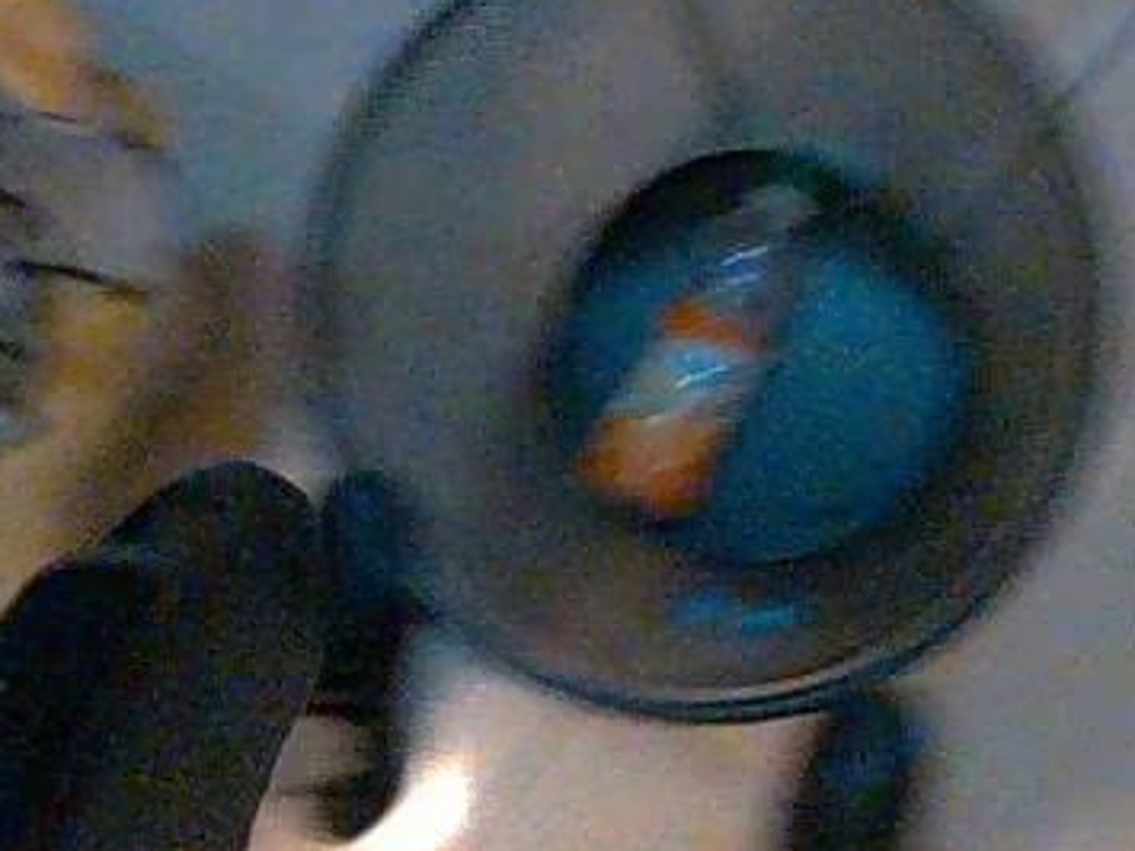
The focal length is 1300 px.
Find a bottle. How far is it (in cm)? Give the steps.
Position in the image: (657, 443)
Opposite edges: (630, 502), (792, 179)
Size in pixels = sqrt((792 - 630)^2 + (502 - 179)^2) = 361 px
True size ≈ 16.9 cm
Depth = focal length * true size / size in pixels = 1300 * 16.9 / 361 = 60.9 cm
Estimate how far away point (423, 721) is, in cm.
64.8
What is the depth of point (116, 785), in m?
0.067
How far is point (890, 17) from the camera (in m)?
0.406
